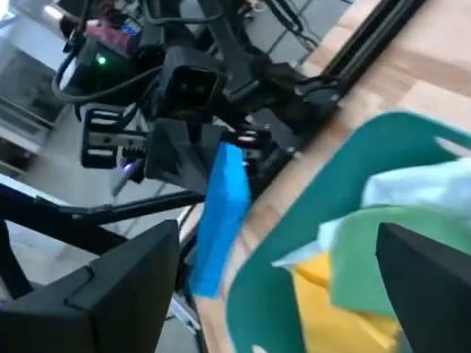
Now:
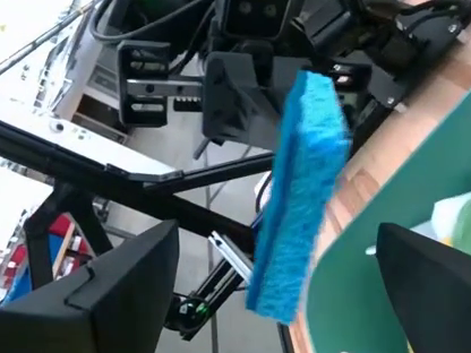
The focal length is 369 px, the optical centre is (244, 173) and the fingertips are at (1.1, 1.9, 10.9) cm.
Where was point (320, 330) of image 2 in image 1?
[238, 326]
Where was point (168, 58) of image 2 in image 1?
[122, 117]
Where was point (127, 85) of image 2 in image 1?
[88, 136]
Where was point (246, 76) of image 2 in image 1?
[182, 137]
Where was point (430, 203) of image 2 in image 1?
[316, 226]
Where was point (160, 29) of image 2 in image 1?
[114, 94]
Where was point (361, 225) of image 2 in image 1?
[268, 245]
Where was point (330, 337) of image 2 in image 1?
[245, 332]
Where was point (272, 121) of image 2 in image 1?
[201, 172]
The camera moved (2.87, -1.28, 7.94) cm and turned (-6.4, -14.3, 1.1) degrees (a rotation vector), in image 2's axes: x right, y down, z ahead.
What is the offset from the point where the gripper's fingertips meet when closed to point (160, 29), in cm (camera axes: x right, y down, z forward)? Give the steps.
Match in image 1: (114, 94)
Lens distortion: small
With the camera's turn undone = (114, 94) rotated by (6.4, 14.3, -1.1) degrees = (207, 57)
Shift in x = 207 - 160 = 47 px
Pixels from centre = 207 - 244 = -37 px
Depth = (focal length * move right - pixels from centre * move ahead) / shift = (369 * 2.87 - (-37) * 7.94) / 47 = (1059.03 - (-293.78)) / 47 = 1352.81 / 47 = 28.8 cm
Right of the camera = (x - centre x) * depth / focal length = (160 - 244) * 28.8 / 369 = -6.6 cm
Down from the camera = (y - centre y) * depth / focal length = (29 - 173) * 28.8 / 369 = -11.2 cm
From the fingertips = (right, down, depth) - fingertips = (-6.6, -11.2, 28.8) - (1.1, 1.9, 10.9) = (-7.7, -13.1, 17.9) cm
Between the fingers? no
